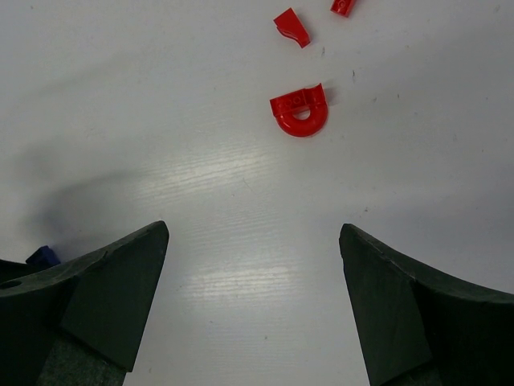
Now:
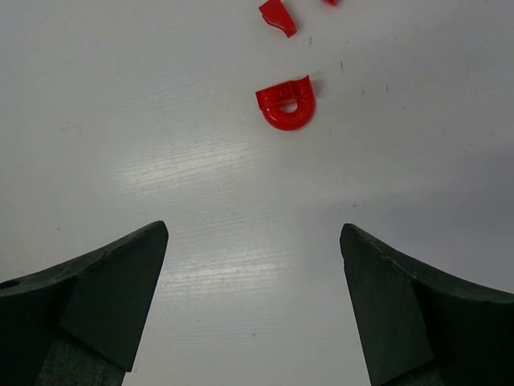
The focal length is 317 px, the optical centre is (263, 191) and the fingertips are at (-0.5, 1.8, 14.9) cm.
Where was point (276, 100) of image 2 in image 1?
[290, 107]
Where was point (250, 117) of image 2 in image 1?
[265, 123]
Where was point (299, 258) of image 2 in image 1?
[310, 262]
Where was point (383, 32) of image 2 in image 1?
[394, 42]
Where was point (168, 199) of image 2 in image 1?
[184, 203]
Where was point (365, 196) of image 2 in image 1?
[376, 201]
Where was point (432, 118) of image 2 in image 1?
[443, 125]
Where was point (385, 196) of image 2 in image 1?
[396, 201]
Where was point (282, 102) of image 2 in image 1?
[295, 109]
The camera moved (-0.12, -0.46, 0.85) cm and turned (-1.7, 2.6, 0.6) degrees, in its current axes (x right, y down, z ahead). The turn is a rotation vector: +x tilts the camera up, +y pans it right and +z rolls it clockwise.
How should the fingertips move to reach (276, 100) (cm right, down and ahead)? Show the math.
In image 1: (290, 107)
Lens distortion: small
Without the rotation = (290, 107) rotated by (1.7, -2.6, -0.6) degrees = (275, 97)
Disparity in y = 97 - 100 = -3 px, too small to triangulate
Estimated depth ≈ 27.6 cm
Right of the camera = (x - centre x) × depth / focal length = (276 - 263) × 27.6 / 317 = 1.1 cm
Down from the camera = (y - centre y) × depth / focal length = (100 - 191) × 27.6 / 317 = -7.9 cm
From the fingertips = (right, down, depth) - fingertips = (1.1, -7.9, 27.6) - (-0.5, 1.8, 14.9) = (1.6, -9.7, 12.7) cm
Between the fingers? no
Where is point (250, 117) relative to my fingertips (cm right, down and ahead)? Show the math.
In image 1: (265, 123)
Lens distortion: small
Without the rotation = (265, 123) rotated by (1.7, -2.6, -0.6) degrees = (250, 113)
Disparity in y = 113 - 117 = -4 px, too small to triangulate
Estimated depth ≈ 29.7 cm
Right of the camera = (x - centre x) × depth / focal length = (250 - 263) × 29.7 / 317 = -1.2 cm
Down from the camera = (y - centre y) × depth / focal length = (117 - 191) × 29.7 / 317 = -6.9 cm
From the fingertips = (right, down, depth) - fingertips = (-1.2, -6.9, 29.7) - (-0.5, 1.8, 14.9) = (-0.7, -8.7, 14.8) cm
Between the fingers? no
